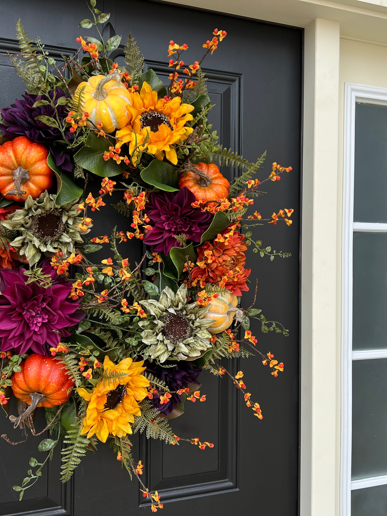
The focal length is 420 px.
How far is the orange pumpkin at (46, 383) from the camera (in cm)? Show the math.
Endpoints: (11, 380), (73, 380)
Physical span ≈ 12.1 cm
Apparent span = 73 - 11 = 62 px
Depth = focal length × physical span / apparent span = 420 × 12.1 / 62 = 82.0 cm
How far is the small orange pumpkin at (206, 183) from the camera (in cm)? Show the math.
Endpoints: (178, 182), (229, 182)
Physical span ≈ 11.3 cm
Apparent span = 229 - 178 = 51 px
Depth = focal length × physical span / apparent span = 420 × 11.3 / 51 = 93.1 cm
